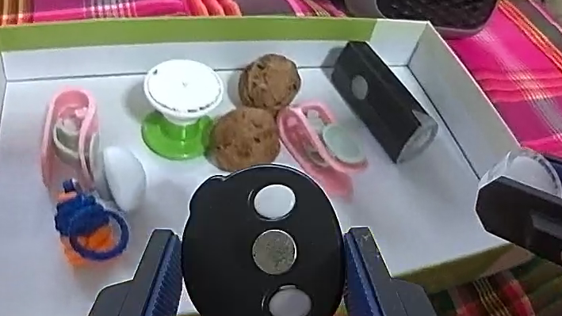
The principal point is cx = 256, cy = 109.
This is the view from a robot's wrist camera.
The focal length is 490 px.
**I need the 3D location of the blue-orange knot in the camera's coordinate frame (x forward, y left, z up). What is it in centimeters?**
[16.6, 6.1, -4.2]

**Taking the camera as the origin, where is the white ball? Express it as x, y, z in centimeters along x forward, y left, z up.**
[17.9, 5.1, -2.1]

